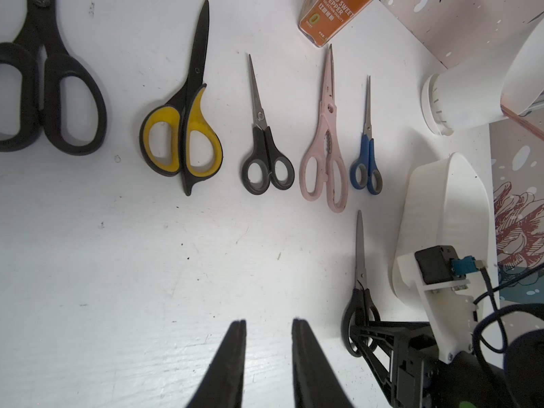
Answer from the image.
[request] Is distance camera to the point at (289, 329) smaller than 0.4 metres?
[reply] Yes.
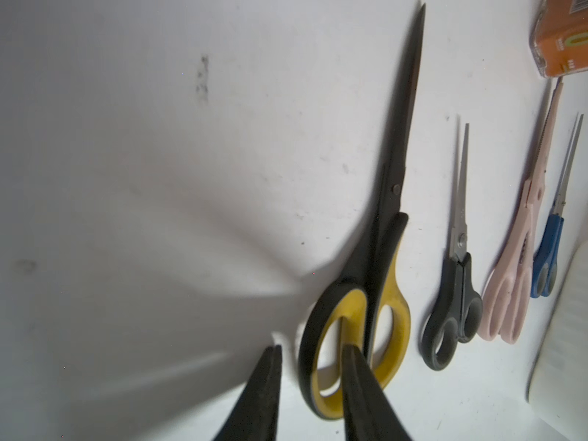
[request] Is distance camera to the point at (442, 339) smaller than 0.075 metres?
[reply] No.
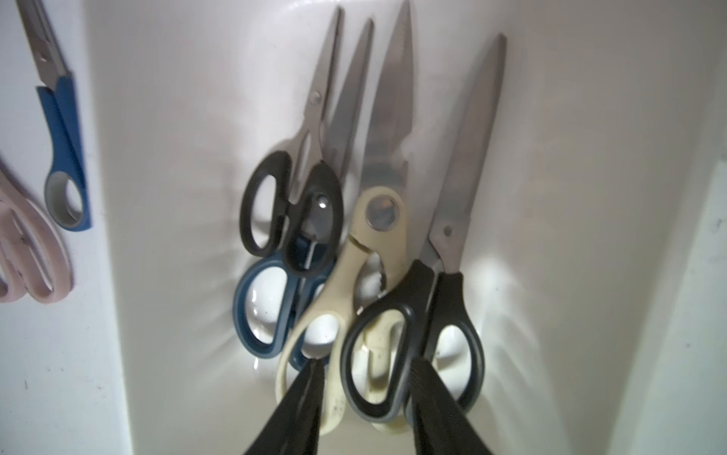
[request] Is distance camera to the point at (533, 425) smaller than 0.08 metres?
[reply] No.
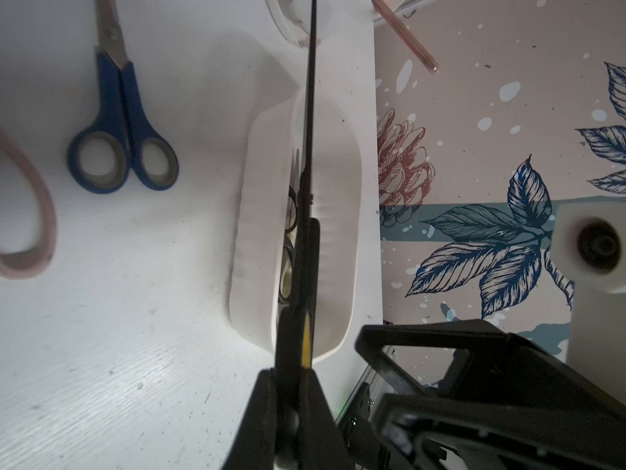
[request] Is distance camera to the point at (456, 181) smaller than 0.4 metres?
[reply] No.
